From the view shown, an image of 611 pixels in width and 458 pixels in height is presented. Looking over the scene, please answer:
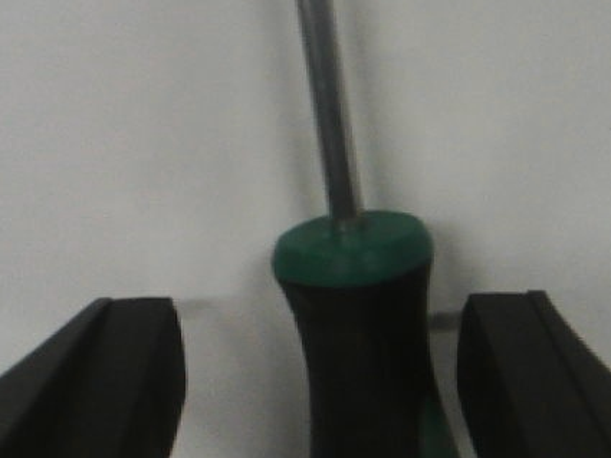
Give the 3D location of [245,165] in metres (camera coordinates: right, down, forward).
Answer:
(-0.011, -0.011, 0.124)

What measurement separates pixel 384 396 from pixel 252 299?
3.4 centimetres

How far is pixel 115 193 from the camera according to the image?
12.6 cm

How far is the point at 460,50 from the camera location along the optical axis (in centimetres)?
11.8

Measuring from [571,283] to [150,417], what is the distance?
0.076m

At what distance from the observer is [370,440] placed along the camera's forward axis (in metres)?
0.107

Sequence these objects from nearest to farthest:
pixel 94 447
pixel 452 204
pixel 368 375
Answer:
pixel 94 447 → pixel 368 375 → pixel 452 204

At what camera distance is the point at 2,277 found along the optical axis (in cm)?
13.1

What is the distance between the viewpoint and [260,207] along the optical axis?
12.6cm

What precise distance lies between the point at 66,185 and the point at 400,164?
2.32 inches

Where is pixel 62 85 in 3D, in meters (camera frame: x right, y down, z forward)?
(-0.042, -0.025, 0.121)

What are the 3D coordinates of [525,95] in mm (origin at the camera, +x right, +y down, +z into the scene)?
(38, -23, 120)

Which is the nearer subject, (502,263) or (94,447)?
(94,447)

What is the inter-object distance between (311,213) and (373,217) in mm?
14

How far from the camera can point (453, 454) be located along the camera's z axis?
112 mm

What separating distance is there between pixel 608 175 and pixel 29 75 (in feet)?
0.331

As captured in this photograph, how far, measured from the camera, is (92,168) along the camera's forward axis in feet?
0.411

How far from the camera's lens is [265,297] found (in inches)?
5.13

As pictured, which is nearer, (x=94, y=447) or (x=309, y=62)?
(x=94, y=447)

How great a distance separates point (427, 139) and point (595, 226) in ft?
0.109

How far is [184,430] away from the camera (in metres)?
0.138

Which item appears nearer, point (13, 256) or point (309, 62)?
point (309, 62)

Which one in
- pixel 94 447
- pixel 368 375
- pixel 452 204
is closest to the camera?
pixel 94 447
